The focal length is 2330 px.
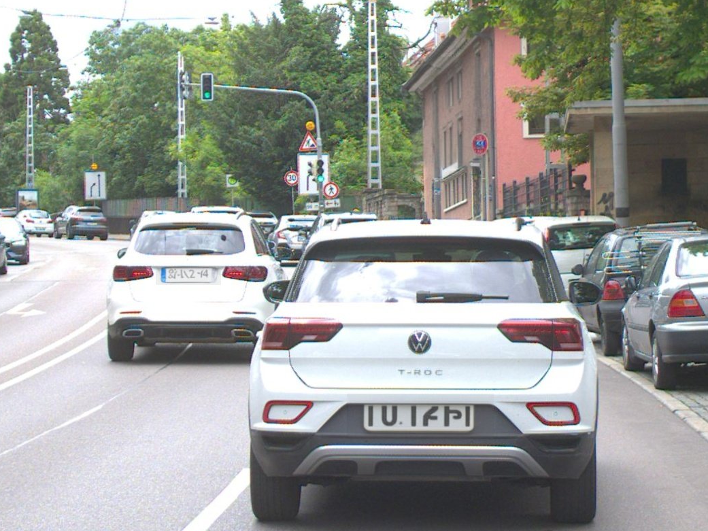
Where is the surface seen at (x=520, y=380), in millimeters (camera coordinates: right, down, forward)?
(769, 526, 10760)

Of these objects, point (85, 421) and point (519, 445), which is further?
point (85, 421)

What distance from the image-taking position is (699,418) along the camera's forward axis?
1818 cm

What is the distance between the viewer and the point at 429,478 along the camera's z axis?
10.7 meters

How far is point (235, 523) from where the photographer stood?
39.9 feet

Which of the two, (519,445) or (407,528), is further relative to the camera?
(407,528)

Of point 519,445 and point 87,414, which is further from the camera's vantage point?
point 87,414

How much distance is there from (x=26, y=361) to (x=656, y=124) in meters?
24.1

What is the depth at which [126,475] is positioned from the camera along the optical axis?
14.4 meters

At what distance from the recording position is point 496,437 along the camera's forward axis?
10647 millimetres

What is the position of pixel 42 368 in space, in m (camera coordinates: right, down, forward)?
(-3.25, 1.07, 24.30)

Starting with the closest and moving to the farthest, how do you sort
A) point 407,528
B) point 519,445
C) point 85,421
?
point 519,445 < point 407,528 < point 85,421

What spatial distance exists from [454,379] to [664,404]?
9249 mm

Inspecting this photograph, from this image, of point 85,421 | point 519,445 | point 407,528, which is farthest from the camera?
point 85,421

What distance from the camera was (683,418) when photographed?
18371 millimetres

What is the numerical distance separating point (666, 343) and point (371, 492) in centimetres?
1104

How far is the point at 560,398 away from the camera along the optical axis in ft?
35.5

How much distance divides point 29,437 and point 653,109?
28889mm

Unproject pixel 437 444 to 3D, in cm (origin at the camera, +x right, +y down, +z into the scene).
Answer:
(39, 82, 1076)

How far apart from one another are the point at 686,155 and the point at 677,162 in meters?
0.24

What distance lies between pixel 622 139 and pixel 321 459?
34.6 meters

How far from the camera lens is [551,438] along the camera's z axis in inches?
421

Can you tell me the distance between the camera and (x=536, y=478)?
10712mm
